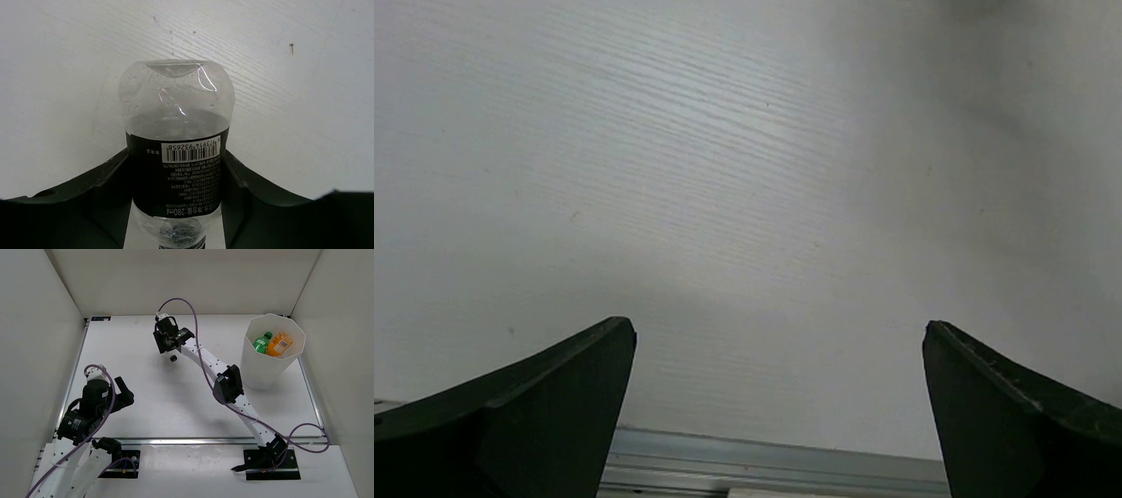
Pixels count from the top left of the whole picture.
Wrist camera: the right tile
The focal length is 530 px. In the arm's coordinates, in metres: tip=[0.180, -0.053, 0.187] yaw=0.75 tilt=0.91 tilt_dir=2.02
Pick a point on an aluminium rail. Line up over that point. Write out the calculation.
Aluminium rail: at (778, 462)
Where the gripper would land: (682, 291)
Gap right in the image ≈ 0.063 m
Gap up in the image ≈ -0.115 m
Image right, in the arm's axes = (cos(yaw), sin(yaw)) = (cos(0.75), sin(0.75)) = (0.732, 0.682)
Image up, in the arm's axes = (-sin(yaw), cos(yaw)) = (-0.682, 0.732)
Move = gap right × image right + gap up × image up = 0.063 × (0.732, 0.682) + (-0.115) × (-0.682, 0.732) = (0.125, -0.041) m
New position = tip + move = (0.180, -0.053) + (0.125, -0.041) = (0.305, -0.094) m
Length of the move = √(0.125² + (-0.041)²) = 0.132 m
Lined up to begin with (within 0.02 m)? 0.132 ≥ 0.02, so no
